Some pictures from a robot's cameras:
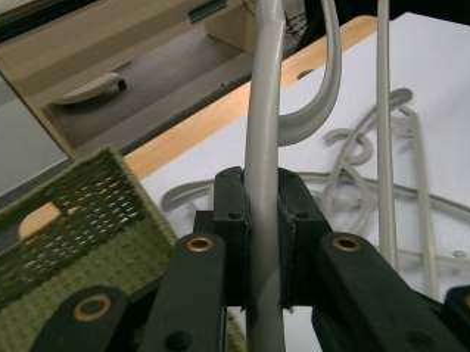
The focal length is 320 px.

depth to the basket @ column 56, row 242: 35.5 cm
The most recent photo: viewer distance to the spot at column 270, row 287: 8.4 cm
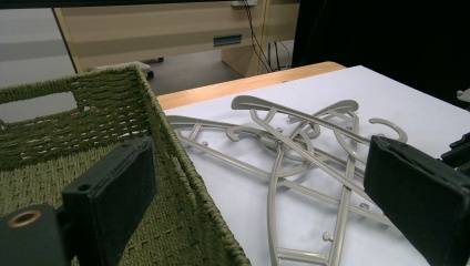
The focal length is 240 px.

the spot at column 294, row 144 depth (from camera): 31.8 cm
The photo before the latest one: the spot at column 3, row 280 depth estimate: 33.8 cm
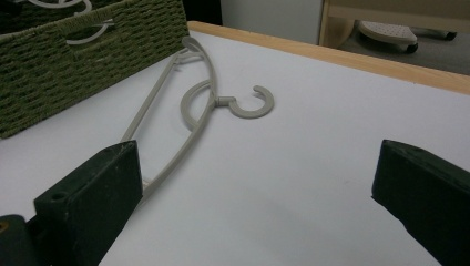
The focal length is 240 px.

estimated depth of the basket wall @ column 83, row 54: 38.3 cm
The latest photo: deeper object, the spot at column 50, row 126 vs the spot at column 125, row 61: The spot at column 125, row 61
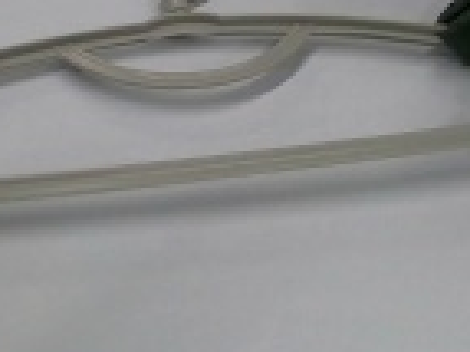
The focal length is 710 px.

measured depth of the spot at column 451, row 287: 27.2 cm
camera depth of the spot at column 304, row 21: 36.0 cm
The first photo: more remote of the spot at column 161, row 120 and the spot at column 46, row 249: The spot at column 161, row 120
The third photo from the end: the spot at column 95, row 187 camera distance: 6.1 cm
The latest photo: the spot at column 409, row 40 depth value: 36.0 cm
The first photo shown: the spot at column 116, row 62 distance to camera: 137.3 cm
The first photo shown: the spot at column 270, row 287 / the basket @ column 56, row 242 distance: 34.8 cm
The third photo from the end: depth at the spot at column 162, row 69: 202.3 cm
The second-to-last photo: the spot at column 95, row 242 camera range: 6.5 cm
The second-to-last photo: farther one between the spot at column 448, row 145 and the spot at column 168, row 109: The spot at column 168, row 109
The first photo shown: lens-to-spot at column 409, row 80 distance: 50.0 cm
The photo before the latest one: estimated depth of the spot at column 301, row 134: 29.7 cm
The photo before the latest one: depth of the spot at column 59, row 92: 37.5 cm
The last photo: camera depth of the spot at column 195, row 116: 31.1 cm
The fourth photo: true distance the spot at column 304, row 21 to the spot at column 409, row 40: 5.1 cm
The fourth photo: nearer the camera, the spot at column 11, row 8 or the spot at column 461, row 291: The spot at column 461, row 291
